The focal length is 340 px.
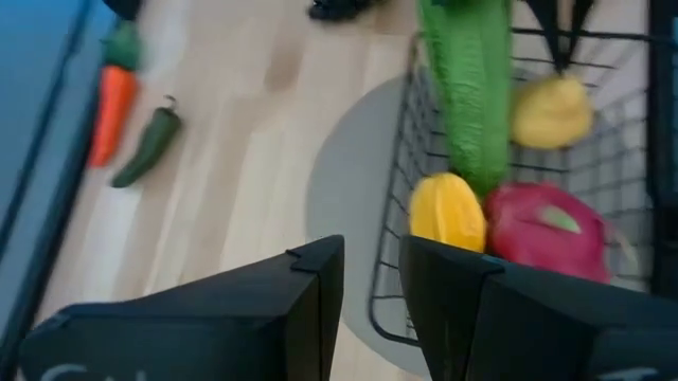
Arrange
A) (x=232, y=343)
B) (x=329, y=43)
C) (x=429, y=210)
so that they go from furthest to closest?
(x=329, y=43)
(x=429, y=210)
(x=232, y=343)

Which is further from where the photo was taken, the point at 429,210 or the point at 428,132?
the point at 428,132

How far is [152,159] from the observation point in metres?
0.463

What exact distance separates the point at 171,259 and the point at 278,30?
35.8 cm

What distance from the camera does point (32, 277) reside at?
17.82 inches

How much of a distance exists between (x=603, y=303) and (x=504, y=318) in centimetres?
1.4

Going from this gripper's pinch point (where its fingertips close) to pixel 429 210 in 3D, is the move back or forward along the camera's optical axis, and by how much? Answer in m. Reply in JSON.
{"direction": "forward", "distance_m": 0.241}

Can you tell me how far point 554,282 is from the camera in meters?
0.056

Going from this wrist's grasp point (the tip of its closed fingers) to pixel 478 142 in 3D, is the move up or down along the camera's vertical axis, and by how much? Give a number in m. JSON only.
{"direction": "up", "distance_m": 0.069}

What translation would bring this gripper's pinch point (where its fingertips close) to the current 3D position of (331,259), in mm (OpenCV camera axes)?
(-13, -4, -30)

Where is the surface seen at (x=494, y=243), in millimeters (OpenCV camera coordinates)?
(150, 49, 335)

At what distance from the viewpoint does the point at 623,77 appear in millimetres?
414

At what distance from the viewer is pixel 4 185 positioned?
1.613ft

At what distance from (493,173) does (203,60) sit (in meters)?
0.436

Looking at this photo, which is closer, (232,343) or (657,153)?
(232,343)

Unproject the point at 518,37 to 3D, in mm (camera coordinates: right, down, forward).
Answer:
(232, -206, 445)

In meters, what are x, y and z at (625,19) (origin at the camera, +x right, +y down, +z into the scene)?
(0.360, -0.222, 0.431)

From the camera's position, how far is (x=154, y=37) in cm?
53.9

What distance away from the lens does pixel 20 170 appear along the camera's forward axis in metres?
0.499

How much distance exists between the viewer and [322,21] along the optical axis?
0.498 meters

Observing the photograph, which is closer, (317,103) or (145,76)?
(317,103)

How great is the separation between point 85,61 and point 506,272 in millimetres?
679

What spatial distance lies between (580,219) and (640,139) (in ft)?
0.663

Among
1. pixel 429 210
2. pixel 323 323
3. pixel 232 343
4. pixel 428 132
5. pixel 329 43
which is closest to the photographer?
pixel 232 343

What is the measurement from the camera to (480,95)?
1.004 feet

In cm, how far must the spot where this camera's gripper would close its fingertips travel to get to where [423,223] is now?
25.7
